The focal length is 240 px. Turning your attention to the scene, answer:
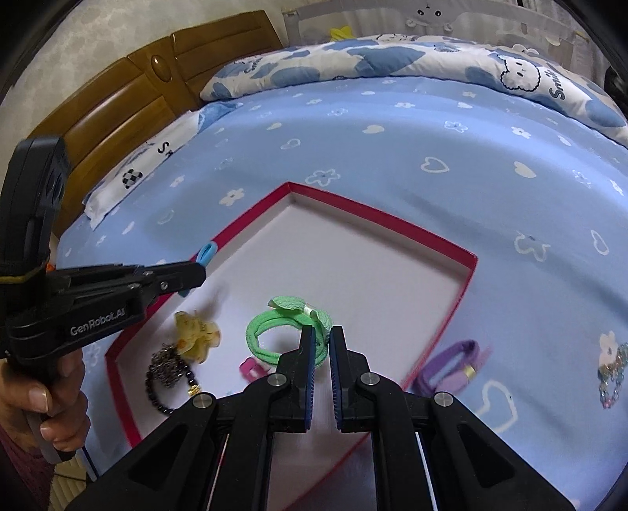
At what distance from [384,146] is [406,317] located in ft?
0.84

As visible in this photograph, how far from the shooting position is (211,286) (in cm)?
22.6

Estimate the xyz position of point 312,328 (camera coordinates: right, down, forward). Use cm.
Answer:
(-0.3, 2.7, 11.1)

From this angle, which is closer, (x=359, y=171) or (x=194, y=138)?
(x=359, y=171)

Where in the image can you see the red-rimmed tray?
(467, 274)

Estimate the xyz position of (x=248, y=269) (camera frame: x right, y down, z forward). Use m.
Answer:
(-0.068, 0.000, 0.227)

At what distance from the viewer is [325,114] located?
1.451 feet

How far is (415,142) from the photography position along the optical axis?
297 mm

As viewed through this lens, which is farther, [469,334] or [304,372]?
[469,334]

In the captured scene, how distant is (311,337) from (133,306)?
89 millimetres

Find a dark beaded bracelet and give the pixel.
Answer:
(168, 377)

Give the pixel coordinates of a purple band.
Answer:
[451,370]

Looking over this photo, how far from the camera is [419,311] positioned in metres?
0.16

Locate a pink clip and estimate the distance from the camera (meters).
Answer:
[251,370], 0.154 meters

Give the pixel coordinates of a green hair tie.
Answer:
(274, 334)

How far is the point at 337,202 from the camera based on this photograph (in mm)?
226

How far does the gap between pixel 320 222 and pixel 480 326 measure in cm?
17.5

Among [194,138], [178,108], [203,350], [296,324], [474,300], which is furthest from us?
[178,108]

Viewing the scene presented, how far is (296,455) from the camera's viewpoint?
0.393 ft

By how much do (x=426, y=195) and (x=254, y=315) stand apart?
208 millimetres

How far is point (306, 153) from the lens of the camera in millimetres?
346

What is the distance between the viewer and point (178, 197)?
395mm
